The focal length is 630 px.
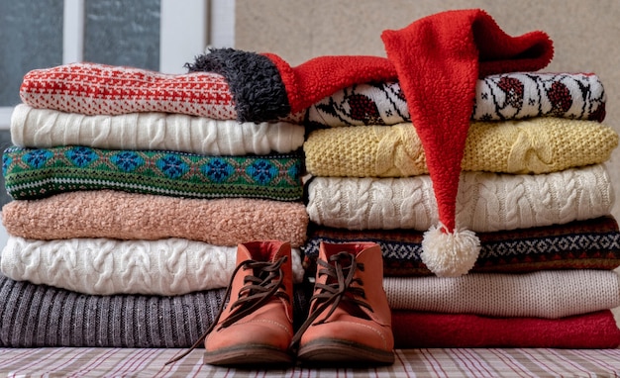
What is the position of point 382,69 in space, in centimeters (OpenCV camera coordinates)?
(10, -16, 86)

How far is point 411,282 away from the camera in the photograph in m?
0.85

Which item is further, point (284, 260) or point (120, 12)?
point (120, 12)

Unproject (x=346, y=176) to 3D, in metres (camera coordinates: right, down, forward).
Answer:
(0.05, -0.02, 0.85)

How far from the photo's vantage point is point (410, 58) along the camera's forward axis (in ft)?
2.77

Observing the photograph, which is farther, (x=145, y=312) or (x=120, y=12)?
(x=120, y=12)

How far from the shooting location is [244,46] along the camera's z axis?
1176 millimetres

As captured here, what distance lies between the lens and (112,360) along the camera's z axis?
73 cm

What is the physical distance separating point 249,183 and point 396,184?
198 mm

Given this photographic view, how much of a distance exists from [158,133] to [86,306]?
0.25 meters

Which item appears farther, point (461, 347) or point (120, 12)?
point (120, 12)

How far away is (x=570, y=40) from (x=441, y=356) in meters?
0.68

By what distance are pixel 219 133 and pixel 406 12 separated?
49 cm

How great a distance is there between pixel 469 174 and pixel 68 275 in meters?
0.55

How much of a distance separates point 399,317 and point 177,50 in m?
0.68

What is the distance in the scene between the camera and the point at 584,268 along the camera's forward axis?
853 millimetres

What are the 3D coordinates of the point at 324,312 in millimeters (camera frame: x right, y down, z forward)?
(16, 139, 715)

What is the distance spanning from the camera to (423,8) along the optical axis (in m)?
1.16

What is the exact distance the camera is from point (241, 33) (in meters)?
1.18

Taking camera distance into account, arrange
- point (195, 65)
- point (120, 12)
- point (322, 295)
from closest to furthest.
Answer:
point (322, 295) < point (195, 65) < point (120, 12)

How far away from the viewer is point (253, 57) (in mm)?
845

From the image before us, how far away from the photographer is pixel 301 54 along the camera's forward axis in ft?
3.83

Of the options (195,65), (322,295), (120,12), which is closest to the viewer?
(322,295)
